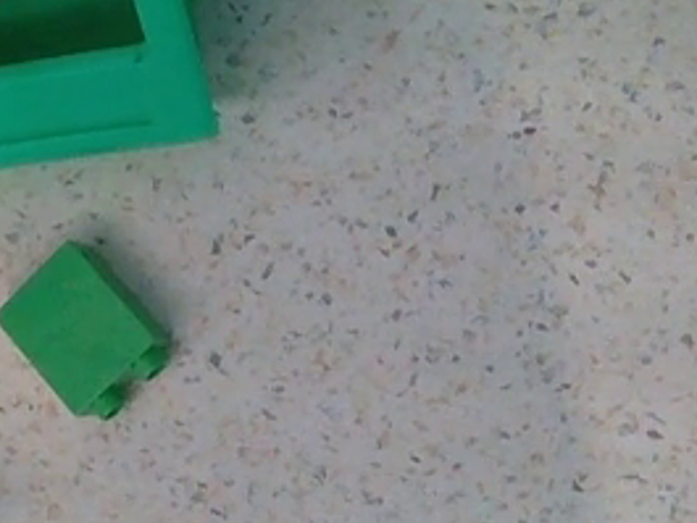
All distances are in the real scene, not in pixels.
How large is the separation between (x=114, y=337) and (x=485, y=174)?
10.7 centimetres

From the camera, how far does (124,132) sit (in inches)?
10.12

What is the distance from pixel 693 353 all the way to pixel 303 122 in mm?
115

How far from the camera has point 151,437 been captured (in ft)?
0.927

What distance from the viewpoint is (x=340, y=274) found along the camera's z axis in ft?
0.921

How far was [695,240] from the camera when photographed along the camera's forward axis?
27.0 cm

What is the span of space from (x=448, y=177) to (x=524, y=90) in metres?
0.029

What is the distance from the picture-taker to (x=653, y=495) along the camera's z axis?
0.867 feet

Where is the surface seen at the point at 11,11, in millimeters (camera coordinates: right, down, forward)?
(-100, -74, 298)

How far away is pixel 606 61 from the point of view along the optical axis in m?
0.277

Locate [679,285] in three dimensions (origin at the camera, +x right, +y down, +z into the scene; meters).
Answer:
(0.080, 0.006, 0.269)

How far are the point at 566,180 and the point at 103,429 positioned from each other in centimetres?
14.2

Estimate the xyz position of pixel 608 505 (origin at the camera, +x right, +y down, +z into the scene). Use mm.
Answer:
(64, 61, 265)

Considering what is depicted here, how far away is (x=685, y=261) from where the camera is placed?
0.884 ft

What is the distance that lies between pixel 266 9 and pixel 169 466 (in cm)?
13.1

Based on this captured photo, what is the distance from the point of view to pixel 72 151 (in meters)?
0.264

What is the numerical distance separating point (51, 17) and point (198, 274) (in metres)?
0.088

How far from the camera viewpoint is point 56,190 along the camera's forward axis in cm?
29.4
